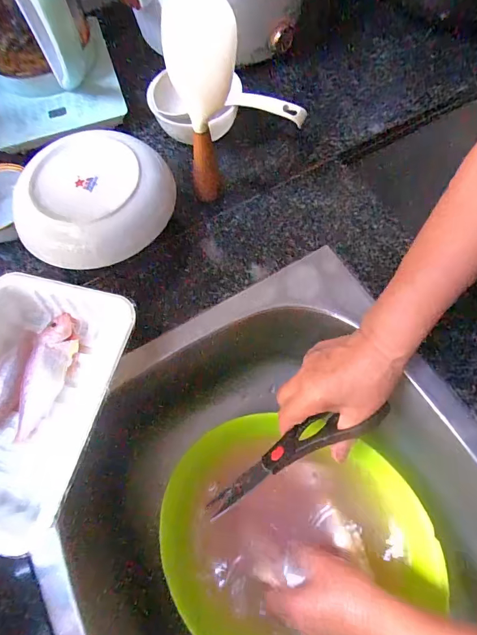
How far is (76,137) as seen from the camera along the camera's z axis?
41.0 centimetres

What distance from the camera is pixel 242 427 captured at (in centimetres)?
45.5

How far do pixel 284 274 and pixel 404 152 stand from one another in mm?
241

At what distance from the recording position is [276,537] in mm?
440

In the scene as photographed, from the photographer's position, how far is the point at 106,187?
1.273 feet

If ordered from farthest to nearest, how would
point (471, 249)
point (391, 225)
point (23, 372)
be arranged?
point (391, 225)
point (23, 372)
point (471, 249)

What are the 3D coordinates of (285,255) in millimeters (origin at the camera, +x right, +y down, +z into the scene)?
(55, -73, 447)

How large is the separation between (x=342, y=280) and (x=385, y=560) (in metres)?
0.297

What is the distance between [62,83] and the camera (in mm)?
513

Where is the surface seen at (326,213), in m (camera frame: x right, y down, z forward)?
(0.107, -0.128, 0.468)

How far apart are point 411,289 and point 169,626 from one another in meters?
0.426

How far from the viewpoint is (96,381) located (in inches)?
15.14

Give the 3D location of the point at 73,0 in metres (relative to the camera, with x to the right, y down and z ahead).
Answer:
(-0.217, -0.418, 0.497)

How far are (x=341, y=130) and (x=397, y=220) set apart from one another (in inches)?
6.46

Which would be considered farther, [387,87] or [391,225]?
[387,87]

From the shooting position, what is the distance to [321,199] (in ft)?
1.562

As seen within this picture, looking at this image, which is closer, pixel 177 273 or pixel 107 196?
pixel 107 196

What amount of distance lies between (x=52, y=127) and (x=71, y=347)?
0.321 meters

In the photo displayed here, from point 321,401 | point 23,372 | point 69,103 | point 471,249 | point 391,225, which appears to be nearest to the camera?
point 471,249

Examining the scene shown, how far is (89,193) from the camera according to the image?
1.266 ft

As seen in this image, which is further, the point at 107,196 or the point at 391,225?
the point at 391,225

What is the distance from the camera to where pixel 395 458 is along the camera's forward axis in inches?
16.81

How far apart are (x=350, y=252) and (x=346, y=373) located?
0.551 feet
